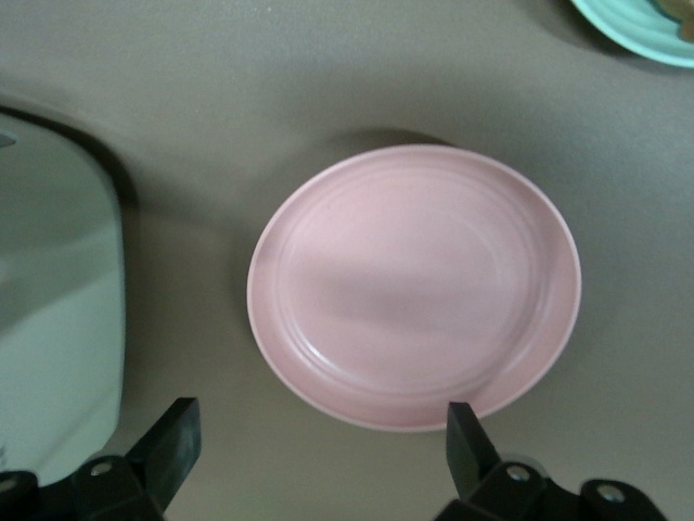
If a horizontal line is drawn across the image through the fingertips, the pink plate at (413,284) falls above it.
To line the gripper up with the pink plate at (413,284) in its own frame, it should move 2.0 in right and 1.6 in up.
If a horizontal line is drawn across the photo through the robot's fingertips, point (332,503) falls below it.
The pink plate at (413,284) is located 5.1 in from the end effector's fingertips.
